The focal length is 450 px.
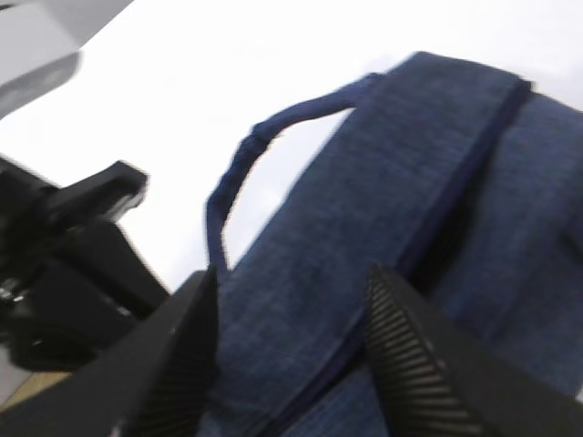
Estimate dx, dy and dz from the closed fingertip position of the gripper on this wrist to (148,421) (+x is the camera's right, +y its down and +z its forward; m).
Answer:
(-0.020, 0.007, -0.056)

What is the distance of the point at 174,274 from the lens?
1.396 ft

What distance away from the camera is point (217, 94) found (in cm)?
53.8

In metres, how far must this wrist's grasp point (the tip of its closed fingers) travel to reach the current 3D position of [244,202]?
0.32

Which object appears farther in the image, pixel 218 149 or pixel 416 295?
pixel 218 149

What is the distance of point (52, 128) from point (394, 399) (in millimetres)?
657

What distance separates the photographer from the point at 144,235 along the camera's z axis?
1.529 feet

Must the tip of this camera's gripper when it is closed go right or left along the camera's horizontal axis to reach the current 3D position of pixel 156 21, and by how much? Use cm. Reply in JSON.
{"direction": "left", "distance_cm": 20.4}

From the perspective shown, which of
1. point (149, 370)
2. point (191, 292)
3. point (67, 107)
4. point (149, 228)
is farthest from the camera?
point (67, 107)

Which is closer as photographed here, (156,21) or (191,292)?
(191,292)

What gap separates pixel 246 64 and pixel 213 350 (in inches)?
18.93

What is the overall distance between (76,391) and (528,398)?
0.07 metres

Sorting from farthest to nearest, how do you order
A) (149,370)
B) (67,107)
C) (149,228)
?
(67,107) > (149,228) > (149,370)

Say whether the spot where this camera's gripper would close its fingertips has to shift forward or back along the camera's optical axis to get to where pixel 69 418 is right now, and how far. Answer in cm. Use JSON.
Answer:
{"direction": "back", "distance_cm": 6.3}

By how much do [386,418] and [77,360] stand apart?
4.66 inches

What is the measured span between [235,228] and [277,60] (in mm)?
221

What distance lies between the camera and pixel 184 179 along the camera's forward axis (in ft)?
1.59

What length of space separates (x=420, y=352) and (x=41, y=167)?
24.61 inches

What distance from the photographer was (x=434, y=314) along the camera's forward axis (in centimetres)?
9.2

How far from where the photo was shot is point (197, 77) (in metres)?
0.57

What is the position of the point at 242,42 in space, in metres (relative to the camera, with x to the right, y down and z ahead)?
(-0.065, -0.203, 0.572)

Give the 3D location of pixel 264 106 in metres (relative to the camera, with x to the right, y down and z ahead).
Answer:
(-0.032, -0.106, 0.498)

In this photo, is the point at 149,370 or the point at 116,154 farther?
the point at 116,154

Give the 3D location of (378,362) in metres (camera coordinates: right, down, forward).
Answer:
(0.020, 0.038, 0.105)

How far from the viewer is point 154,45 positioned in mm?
642

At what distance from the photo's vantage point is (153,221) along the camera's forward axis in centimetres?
47.0

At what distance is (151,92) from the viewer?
0.59m
